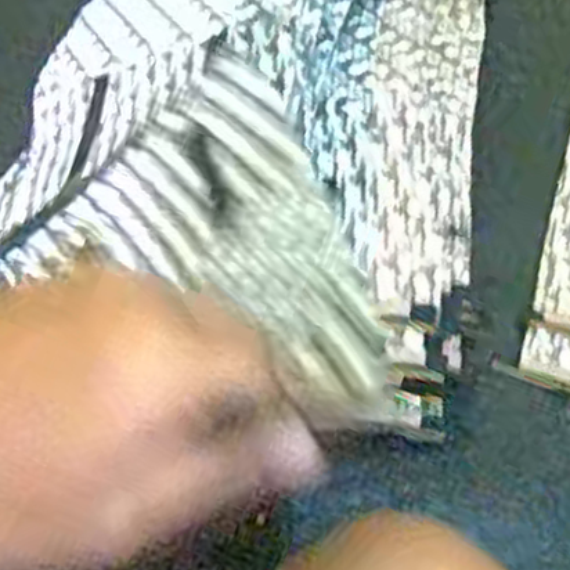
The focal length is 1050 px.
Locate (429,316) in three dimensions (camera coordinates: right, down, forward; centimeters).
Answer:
(9.4, 2.0, 68.2)

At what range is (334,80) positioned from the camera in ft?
2.333

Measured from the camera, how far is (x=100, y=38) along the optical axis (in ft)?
2.604

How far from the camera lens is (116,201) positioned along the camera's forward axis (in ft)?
2.165

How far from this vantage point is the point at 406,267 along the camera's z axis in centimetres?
68.5

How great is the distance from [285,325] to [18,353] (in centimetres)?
18.3

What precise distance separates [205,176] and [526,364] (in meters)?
0.297

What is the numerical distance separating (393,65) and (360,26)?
37 millimetres

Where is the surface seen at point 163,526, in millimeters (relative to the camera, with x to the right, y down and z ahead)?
(-32, 64, 287)

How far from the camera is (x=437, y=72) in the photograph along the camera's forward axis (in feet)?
2.499

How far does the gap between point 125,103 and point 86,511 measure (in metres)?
0.504

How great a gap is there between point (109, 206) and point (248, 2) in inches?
6.91

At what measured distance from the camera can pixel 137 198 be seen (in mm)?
649

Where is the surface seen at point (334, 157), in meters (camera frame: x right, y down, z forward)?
(0.033, -0.086, 0.697)

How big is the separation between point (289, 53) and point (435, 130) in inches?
5.24

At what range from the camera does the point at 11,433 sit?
272mm

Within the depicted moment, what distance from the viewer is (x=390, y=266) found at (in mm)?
682

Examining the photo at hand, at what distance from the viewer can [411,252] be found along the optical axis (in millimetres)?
695
